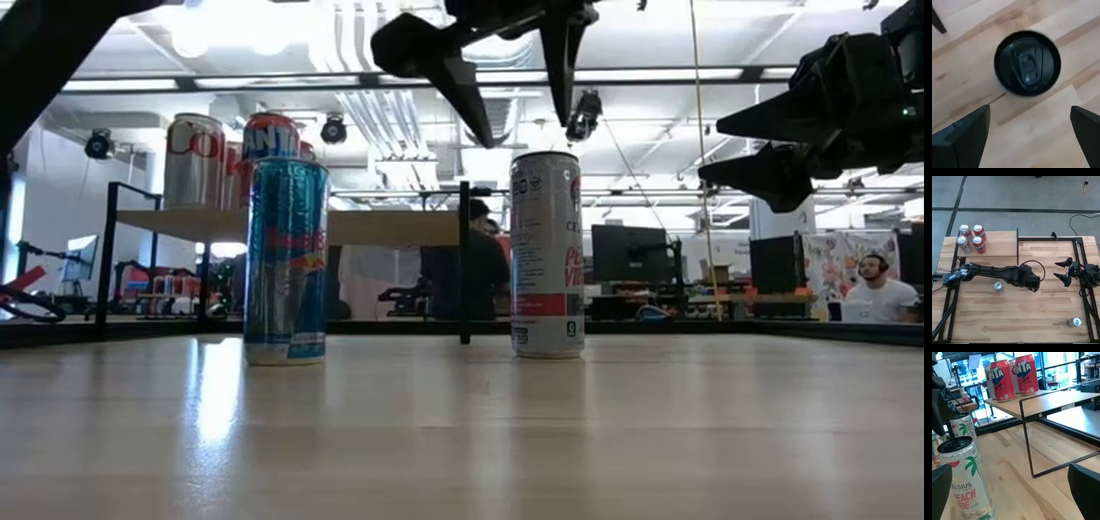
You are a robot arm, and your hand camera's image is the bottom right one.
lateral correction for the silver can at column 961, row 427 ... Left.
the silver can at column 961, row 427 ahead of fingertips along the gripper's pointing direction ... 32 centimeters.
